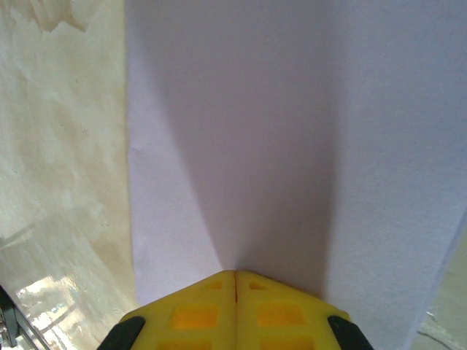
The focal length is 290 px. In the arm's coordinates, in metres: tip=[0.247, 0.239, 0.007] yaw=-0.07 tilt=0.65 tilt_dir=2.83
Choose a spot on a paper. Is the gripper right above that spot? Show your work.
Paper: at (297, 127)
Going straight down, the gripper lands at: (237, 284)
Error right in the picture ≈ 0.017 m
Error up in the picture ≈ 0.052 m
Picture right, in the arm's axes = (cos(yaw), sin(yaw)) = (cos(-0.07), sin(-0.07)) = (0.998, -0.070)
Picture up, in the arm's axes = (-sin(yaw), cos(yaw)) = (0.070, 0.998)
Move = error right · picture right + error up · picture up = 0.017 · (0.998, -0.070) + 0.052 · (0.070, 0.998) = (0.021, 0.051) m
New position = tip + move = (0.247, 0.239) + (0.021, 0.051) = (0.268, 0.290) m
Distance to move = √(0.021² + 0.051²) = 0.055 m
Lined up (within 0.02 m)? 0.055 ≥ 0.02, so no
